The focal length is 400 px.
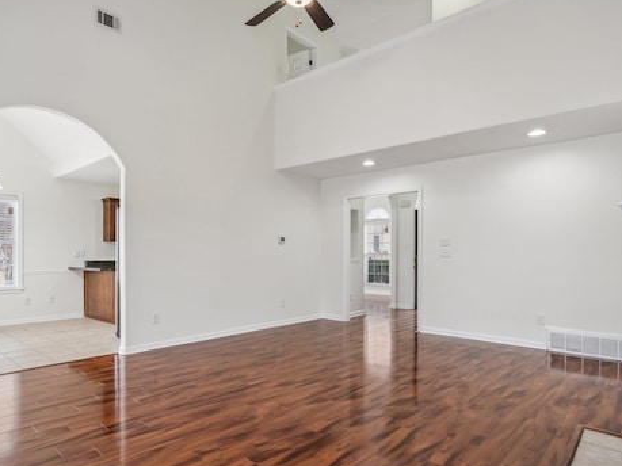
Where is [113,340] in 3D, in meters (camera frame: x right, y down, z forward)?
(-2.72, 1.48, 5.26)

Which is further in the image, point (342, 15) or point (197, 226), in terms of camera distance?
point (342, 15)

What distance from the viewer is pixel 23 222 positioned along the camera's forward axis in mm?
6490

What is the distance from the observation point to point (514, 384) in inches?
148

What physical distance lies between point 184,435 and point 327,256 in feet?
16.1

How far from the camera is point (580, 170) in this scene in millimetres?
4960

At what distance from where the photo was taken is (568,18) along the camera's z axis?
4045 millimetres

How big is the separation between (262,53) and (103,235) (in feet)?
14.6

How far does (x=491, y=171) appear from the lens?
5.54m

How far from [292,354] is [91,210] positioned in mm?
5178

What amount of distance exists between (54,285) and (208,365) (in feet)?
14.6

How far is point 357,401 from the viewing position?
3.20m

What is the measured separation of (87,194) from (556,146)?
293 inches

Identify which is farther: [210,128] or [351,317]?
[351,317]

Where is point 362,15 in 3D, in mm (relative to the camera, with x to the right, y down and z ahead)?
(868, -3820, 7439)

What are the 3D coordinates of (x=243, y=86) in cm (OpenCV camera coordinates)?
(-102, -215, 597)

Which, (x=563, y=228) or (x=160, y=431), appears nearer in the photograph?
(x=160, y=431)

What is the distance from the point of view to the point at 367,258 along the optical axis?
11.8 m

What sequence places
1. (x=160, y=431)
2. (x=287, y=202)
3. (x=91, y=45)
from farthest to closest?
(x=287, y=202), (x=91, y=45), (x=160, y=431)

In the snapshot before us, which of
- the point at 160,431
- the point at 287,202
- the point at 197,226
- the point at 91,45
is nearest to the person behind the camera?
the point at 160,431

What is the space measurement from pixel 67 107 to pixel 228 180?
7.23 feet

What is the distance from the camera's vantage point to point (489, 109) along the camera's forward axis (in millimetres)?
4433

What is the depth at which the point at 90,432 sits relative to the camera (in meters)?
2.51
